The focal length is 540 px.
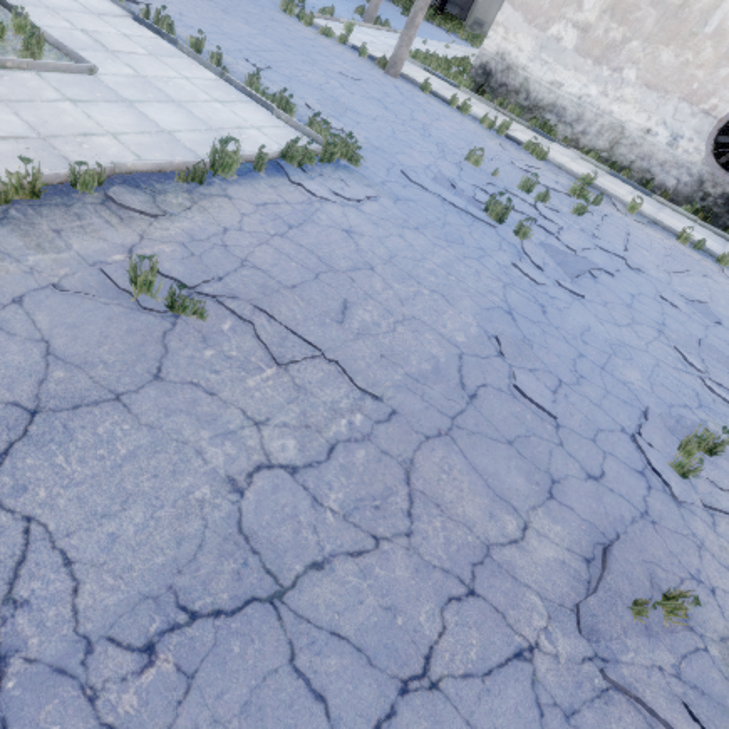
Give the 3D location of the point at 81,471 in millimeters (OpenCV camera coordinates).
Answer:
(-1960, 739, 3497)

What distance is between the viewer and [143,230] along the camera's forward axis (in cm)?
577

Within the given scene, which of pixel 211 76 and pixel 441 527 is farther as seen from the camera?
pixel 211 76

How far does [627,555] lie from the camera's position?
503cm

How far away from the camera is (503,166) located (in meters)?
13.8

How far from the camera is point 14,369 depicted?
3.81m

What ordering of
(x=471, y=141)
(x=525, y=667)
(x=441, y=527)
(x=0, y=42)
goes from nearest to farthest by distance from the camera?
(x=525, y=667), (x=441, y=527), (x=0, y=42), (x=471, y=141)

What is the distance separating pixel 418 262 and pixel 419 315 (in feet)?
4.69

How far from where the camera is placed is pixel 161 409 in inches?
164

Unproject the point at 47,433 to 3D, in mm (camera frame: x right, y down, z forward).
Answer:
(-2264, 490, 3578)

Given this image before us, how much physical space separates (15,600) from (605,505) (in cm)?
519

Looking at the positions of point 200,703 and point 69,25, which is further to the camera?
point 69,25

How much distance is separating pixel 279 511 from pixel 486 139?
14430 mm

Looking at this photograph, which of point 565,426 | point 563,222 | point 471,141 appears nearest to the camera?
point 565,426

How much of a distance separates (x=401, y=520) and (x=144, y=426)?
2.17 meters

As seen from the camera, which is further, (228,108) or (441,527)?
(228,108)

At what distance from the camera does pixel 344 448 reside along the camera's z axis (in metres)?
4.73

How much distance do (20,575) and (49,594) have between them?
7.9 inches

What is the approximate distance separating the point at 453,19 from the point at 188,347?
43899 millimetres

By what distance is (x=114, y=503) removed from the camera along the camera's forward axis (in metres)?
3.45

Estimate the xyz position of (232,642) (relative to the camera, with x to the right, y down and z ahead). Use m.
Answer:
(-0.81, 1.67, 3.20)

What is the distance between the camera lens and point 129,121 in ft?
24.9

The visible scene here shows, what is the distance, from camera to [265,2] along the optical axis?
61.0 feet
